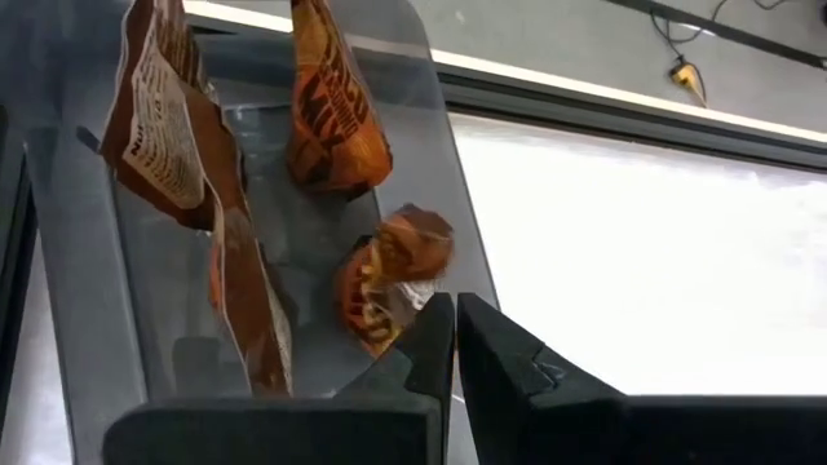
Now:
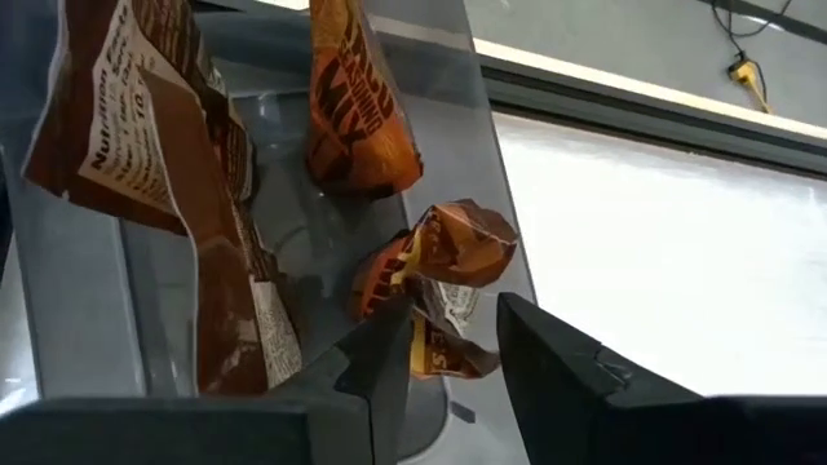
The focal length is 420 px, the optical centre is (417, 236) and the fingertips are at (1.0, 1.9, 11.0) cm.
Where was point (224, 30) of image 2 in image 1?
[212, 49]
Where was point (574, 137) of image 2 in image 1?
[528, 133]
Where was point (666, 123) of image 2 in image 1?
[611, 117]
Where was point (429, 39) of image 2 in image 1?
[397, 52]
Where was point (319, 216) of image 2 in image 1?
[301, 216]
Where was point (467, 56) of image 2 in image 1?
[426, 65]
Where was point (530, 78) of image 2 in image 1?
[484, 81]
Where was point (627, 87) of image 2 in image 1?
[575, 88]
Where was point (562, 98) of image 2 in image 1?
[515, 99]
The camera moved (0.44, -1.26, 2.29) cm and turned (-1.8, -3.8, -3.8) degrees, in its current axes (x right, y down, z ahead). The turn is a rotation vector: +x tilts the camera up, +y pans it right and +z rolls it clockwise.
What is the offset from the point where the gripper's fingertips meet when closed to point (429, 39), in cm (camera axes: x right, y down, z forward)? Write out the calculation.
Same point in image 1: (397, 52)
Lens distortion: small
Corrected for the turn = (397, 52) rotated by (1.8, 3.8, 3.8) degrees = (438, 36)
Shift in x = 438 - 429 = 9 px, too small to triangulate
Depth ≈ 21.5 cm
Right of the camera = (x - centre x) × depth / focal length = (429 - 417) × 21.5 / 420 = 0.6 cm
Down from the camera = (y - centre y) × depth / focal length = (39 - 236) × 21.5 / 420 = -10.1 cm
Offset = (right, down, depth) - fingertips = (0.6, -10.1, 21.5) - (1.0, 1.9, 11.0) = (-0.4, -12.0, 10.5) cm
Between the fingers? no
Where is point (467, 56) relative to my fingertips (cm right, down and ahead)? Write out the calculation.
Same point in image 1: (426, 65)
Lens distortion: small
Corrected for the turn = (426, 65) rotated by (1.8, 3.8, 3.8) degrees = (466, 51)
Shift in y = 51 - 56 = -5 px, too small to triangulate
Depth ≈ 22.0 cm
Right of the camera = (x - centre x) × depth / focal length = (467 - 417) × 22.0 / 420 = 2.6 cm
Down from the camera = (y - centre y) × depth / focal length = (56 - 236) × 22.0 / 420 = -9.4 cm
Offset = (right, down, depth) - fingertips = (2.6, -9.4, 22.0) - (1.0, 1.9, 11.0) = (1.6, -11.3, 11.0) cm
Between the fingers? no
